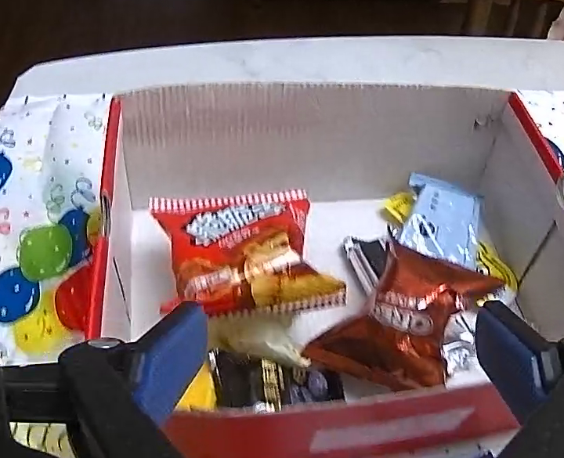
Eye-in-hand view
How do the pale blue packet at (439, 226) and the point at (342, 423) compare, which is closer to the camera?
Should be the point at (342, 423).
how far away is the red packet at (240, 254) from the camera in this shot
No need to be exact.
The camera is 32 centimeters from the red packet at (240, 254).
The red-and-white cardboard box at (306, 136) is how far from the camera? No need to be exact.
It's 40 centimeters away.
Could you estimate how far the brown foil packet at (404, 324) is from the camera? No need to be exact.
Looks like 31 centimeters.
Distance of the point at (191, 1) from camera < 100 centimeters? (Y/N)
N
i need the depth for the point at (366, 200)
No need to be exact.
46 centimeters, roughly.
